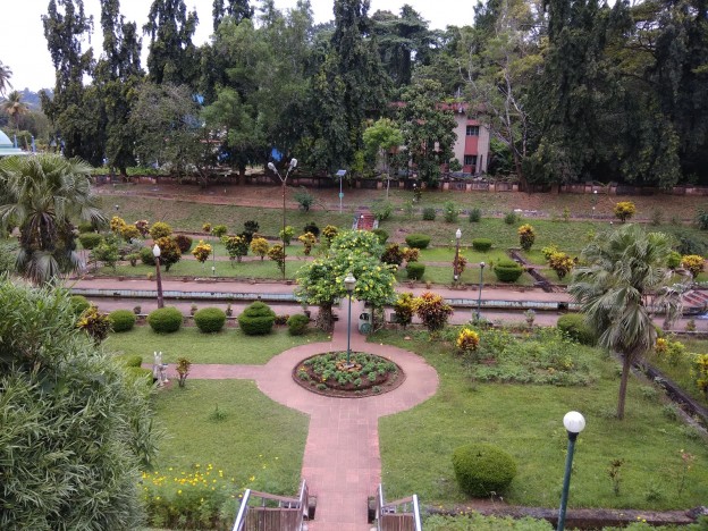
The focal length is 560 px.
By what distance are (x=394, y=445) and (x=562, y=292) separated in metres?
15.1

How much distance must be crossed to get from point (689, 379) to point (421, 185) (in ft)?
88.8

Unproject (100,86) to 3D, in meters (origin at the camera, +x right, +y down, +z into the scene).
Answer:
(-19.11, -13.47, 41.97)

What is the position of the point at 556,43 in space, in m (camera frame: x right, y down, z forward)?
(12.72, -13.93, 34.97)

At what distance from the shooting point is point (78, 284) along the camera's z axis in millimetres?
24234

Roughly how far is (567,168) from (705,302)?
1593 centimetres

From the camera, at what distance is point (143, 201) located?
40.3 meters

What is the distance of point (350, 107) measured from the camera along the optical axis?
128 feet

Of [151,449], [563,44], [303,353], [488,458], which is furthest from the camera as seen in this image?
[563,44]

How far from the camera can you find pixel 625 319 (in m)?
12.3

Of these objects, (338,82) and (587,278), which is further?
(338,82)

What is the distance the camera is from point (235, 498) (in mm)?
9422

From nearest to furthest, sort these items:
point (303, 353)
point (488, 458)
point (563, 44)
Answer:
1. point (488, 458)
2. point (303, 353)
3. point (563, 44)

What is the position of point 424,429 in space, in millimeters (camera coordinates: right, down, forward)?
(1625, 3757, 12758)

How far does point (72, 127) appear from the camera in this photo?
139 feet

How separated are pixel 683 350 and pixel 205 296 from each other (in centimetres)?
1708

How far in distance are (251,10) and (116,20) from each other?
10335 millimetres

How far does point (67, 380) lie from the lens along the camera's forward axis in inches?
219

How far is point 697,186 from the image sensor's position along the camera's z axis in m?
38.6

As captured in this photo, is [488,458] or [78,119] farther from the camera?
[78,119]

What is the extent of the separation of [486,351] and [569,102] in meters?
24.3

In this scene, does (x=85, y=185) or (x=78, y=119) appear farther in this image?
(x=78, y=119)

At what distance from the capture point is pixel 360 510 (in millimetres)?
10016
